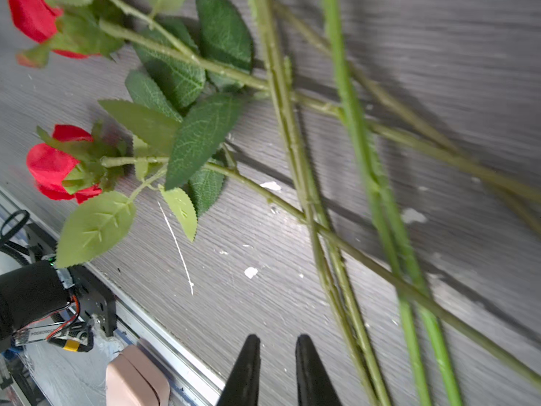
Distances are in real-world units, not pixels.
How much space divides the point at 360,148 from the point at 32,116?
1.195ft

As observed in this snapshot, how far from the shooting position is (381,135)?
104 mm

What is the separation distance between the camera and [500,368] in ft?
0.338

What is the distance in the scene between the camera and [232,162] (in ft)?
0.480

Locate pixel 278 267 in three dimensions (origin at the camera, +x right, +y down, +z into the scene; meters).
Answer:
(0.006, 0.039, 0.156)

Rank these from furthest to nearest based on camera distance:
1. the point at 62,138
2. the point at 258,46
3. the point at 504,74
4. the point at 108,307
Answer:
the point at 108,307 → the point at 62,138 → the point at 258,46 → the point at 504,74

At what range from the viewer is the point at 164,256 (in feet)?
0.722

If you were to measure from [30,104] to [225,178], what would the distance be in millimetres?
278

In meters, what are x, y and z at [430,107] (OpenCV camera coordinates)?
(0.064, -0.036, 0.095)

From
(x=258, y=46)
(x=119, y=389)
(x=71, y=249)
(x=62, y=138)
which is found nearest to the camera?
(x=258, y=46)

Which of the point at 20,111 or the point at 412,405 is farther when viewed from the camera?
the point at 20,111

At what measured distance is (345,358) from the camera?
146 millimetres

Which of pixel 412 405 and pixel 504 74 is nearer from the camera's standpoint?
pixel 504 74

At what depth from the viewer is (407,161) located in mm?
104

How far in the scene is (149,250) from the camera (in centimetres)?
23.1

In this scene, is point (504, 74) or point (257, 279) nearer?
point (504, 74)

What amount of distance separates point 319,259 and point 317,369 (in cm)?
6.2

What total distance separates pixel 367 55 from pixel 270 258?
0.115 m

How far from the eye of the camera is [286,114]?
0.119 metres

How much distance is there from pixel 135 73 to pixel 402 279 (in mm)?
190

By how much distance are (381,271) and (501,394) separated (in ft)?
0.250

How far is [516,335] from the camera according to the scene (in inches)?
3.84

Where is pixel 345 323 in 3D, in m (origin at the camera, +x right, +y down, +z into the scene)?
(0.042, 0.063, 0.134)
